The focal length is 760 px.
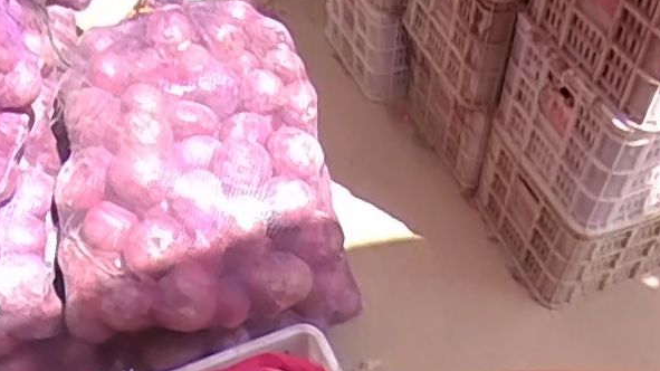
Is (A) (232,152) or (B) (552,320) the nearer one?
(A) (232,152)

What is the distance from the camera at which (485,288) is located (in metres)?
1.59

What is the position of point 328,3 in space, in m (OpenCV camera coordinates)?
(-0.003, -0.467, 1.933)

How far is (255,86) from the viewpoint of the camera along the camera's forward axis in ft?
4.11

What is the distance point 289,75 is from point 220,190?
0.25 metres

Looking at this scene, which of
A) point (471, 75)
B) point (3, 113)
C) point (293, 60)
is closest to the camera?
point (3, 113)

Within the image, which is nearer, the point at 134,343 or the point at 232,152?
the point at 232,152

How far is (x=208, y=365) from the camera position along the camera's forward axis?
4.002 ft

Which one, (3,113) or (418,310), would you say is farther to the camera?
(418,310)

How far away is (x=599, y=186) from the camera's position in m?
1.27

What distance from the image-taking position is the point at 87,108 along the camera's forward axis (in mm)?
1193

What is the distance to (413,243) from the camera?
1.66 m

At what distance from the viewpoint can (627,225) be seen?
4.515ft

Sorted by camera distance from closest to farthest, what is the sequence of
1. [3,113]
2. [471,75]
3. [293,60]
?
[3,113]
[293,60]
[471,75]

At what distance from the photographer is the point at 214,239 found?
115.6 centimetres

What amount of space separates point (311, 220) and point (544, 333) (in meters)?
0.59

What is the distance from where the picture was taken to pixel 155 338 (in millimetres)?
1374

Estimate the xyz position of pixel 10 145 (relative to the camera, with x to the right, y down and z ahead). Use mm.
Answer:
(-488, -61, 1149)

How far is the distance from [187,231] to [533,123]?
655 mm

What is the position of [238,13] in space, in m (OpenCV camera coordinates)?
(-0.169, -0.316, 1.384)

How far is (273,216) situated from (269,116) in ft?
0.59

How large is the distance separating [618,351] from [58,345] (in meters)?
1.04

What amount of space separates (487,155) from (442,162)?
0.19m
